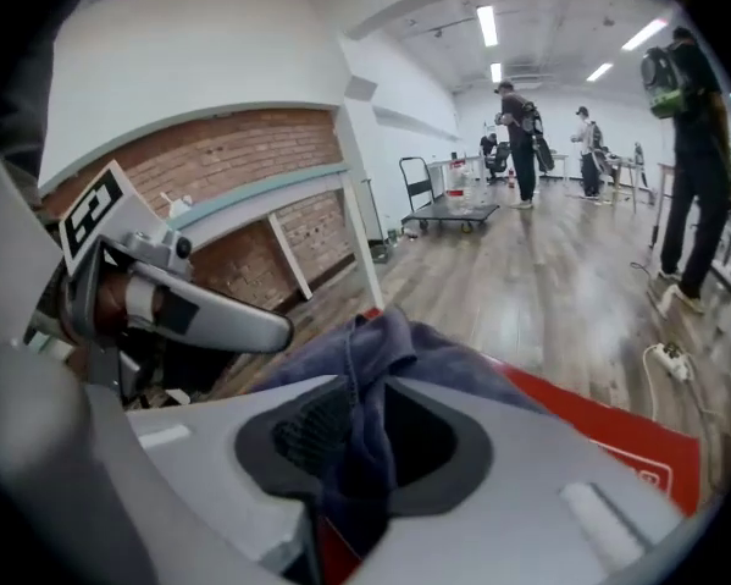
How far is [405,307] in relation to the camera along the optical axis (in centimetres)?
104.2

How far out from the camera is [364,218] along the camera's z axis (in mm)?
1830

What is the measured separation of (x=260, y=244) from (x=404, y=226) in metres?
1.83

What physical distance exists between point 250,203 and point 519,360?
1.02 metres

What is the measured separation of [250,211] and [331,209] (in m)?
1.28

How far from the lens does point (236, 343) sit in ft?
0.30

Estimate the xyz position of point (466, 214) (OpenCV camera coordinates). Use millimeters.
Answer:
(1021, -782, 1630)

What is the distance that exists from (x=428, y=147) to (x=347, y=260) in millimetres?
3102

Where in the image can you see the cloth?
(370,377)

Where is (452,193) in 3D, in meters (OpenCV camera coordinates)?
(0.851, -0.965, 1.572)

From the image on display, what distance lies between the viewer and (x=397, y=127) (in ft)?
6.83

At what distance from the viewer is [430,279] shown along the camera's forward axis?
1198 millimetres

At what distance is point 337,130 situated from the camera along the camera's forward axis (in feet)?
4.46

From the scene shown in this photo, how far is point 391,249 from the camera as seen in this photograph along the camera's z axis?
180.6 centimetres

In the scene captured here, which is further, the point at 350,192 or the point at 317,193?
the point at 350,192

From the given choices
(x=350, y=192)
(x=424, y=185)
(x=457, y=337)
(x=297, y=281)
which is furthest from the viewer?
(x=424, y=185)

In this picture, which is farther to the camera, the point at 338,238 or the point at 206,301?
the point at 338,238

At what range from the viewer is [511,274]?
980 mm
